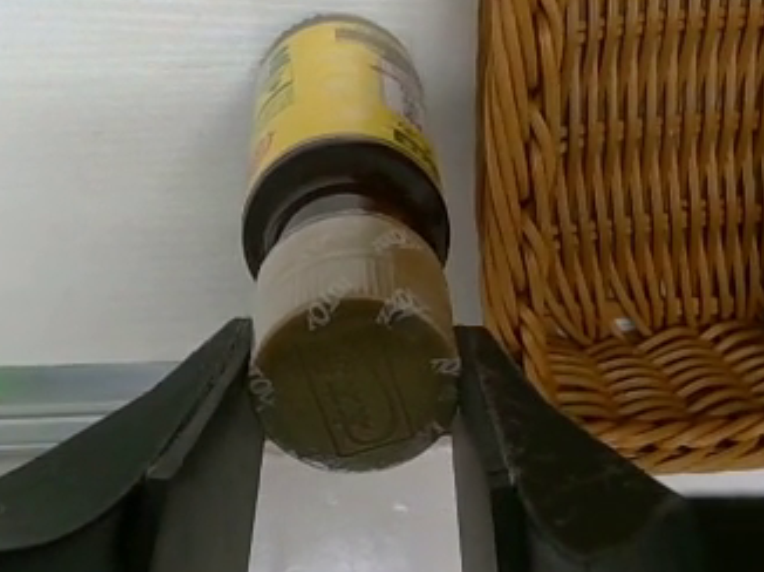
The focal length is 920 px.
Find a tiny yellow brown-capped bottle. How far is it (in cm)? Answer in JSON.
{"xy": [345, 214], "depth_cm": 13.7}
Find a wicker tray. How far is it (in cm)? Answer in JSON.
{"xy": [751, 266], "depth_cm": 28.5}
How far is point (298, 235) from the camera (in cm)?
13.4
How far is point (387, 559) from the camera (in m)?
0.328
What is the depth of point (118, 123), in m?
0.254
